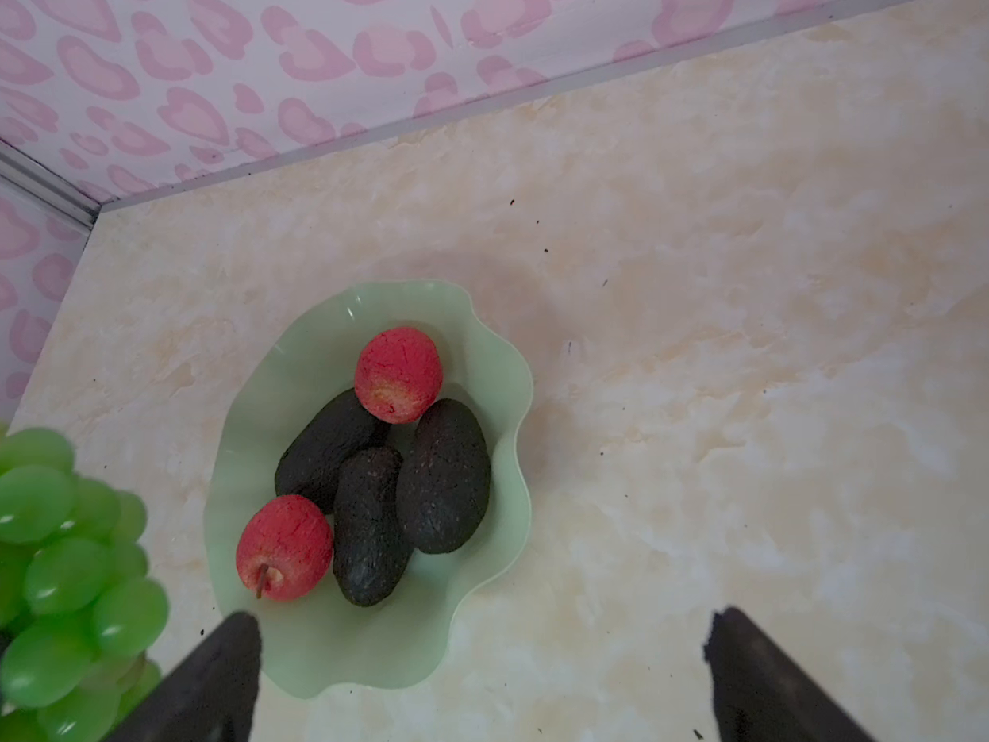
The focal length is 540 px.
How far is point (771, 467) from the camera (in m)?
0.279
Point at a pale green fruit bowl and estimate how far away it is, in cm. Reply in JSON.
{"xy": [327, 640], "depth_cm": 30.1}
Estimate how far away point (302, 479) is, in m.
0.340
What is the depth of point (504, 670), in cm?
29.6
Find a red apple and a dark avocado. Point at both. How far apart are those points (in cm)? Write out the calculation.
Red apple: at (285, 547), depth ≈ 29.6 cm
Dark avocado: at (369, 564), depth ≈ 30.6 cm
Offset in the image plane ≈ 4.6 cm
Depth offset = 30.6 − 29.6 = 1.0 cm
Total distance = √(offset in the image plane² + depth offset²) = √(4.6² + 1.0²) = 4.7 cm
